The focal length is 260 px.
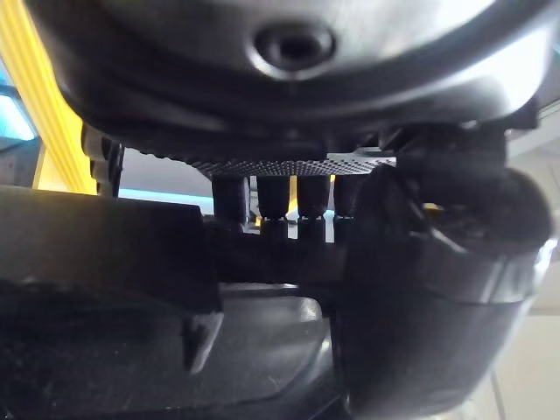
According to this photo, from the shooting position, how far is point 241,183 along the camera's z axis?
13.4 centimetres

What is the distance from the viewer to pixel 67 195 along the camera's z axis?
0.07 metres

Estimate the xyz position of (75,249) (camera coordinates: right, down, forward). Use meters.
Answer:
(-0.043, 0.005, 0.052)

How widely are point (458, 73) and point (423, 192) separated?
18mm

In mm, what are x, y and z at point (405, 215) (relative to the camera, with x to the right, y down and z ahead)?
(18, -1, 42)

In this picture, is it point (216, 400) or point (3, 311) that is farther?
point (216, 400)

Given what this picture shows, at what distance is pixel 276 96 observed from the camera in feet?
0.15

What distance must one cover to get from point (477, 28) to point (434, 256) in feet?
0.10

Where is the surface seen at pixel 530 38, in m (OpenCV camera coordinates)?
(0.028, -0.022, 0.030)

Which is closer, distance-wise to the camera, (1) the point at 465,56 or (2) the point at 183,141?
(1) the point at 465,56

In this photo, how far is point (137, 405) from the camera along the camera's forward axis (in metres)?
0.06

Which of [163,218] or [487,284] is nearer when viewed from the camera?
[487,284]

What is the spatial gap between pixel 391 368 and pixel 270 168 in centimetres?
8.8

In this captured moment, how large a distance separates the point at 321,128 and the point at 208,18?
25mm

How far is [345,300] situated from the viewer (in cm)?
6.1

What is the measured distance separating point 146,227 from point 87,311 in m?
0.02

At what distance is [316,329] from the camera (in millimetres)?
61

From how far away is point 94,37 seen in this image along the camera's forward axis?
0.04 meters

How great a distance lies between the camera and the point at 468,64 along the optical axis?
0.121 feet

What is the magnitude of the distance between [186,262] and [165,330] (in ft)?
0.04

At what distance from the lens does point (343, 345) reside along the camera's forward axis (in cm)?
6.3
